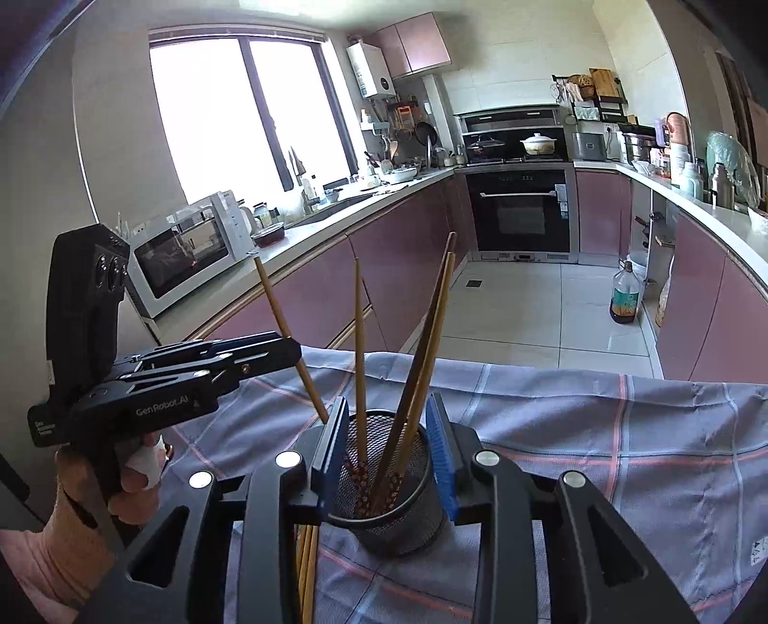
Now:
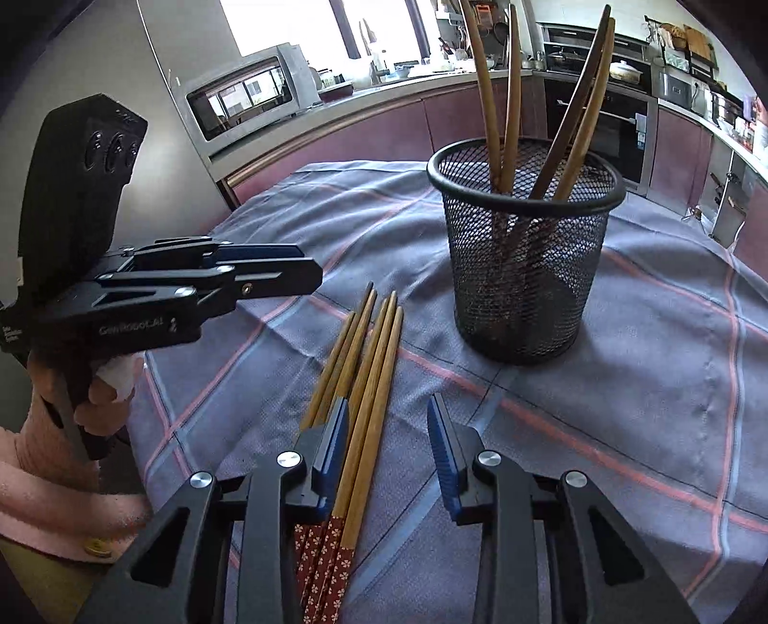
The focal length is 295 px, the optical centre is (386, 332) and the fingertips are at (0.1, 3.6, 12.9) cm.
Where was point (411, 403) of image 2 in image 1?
[329, 584]
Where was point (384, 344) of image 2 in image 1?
[308, 545]
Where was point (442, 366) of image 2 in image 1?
[345, 560]
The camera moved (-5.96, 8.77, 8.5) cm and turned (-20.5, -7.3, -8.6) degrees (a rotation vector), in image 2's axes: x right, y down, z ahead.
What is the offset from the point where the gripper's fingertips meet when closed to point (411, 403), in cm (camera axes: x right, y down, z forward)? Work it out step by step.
Match in image 1: (329, 584)
Lens distortion: too large to triangulate
Depth ≈ 15.2 cm
Right of the camera = (x - centre x) * depth / focal length = (411 - 386) * 15.2 / 295 = 1.3 cm
Down from the camera = (y - centre y) * depth / focal length = (403 - 332) * 15.2 / 295 = 3.7 cm
Offset = (right, down, depth) - fingertips = (1.3, 3.7, 15.2) - (0.1, 3.6, 12.9) = (1.2, 0.1, 2.3) cm
If I closed now, would that point be between the fingertips? no
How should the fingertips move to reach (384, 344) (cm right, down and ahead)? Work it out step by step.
Match in image 1: (308, 545)
Lens distortion: too large to triangulate
Depth ≈ 17.8 cm
Right of the camera = (x - centre x) * depth / focal length = (384 - 386) * 17.8 / 295 = -0.1 cm
Down from the camera = (y - centre y) * depth / focal length = (344 - 332) * 17.8 / 295 = 0.7 cm
Offset = (right, down, depth) - fingertips = (-0.1, 0.7, 17.8) - (0.1, 3.6, 12.9) = (-0.2, -2.9, 4.9) cm
If I closed now, would that point be between the fingertips? no
